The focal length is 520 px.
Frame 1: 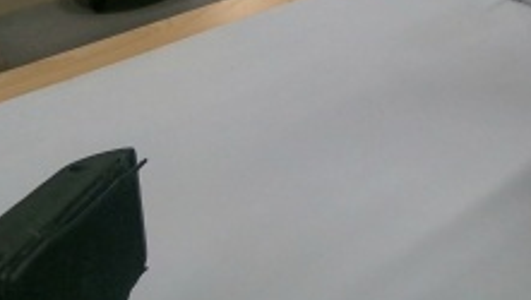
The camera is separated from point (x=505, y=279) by 219 mm.
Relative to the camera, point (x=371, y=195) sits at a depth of 270 mm.
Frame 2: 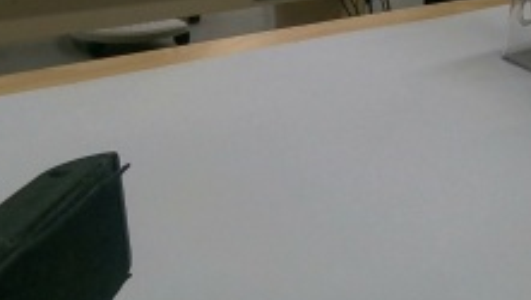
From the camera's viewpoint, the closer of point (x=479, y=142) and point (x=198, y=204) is point (x=198, y=204).
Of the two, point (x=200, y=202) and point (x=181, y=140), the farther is point (x=181, y=140).
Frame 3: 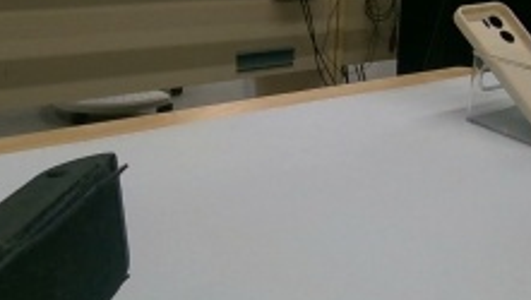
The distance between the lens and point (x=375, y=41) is 1869 mm.
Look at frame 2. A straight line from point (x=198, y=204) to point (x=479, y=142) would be 184 mm long.
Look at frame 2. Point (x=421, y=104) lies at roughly 378 mm from the camera.
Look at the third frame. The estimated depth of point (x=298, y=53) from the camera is 1766 mm.
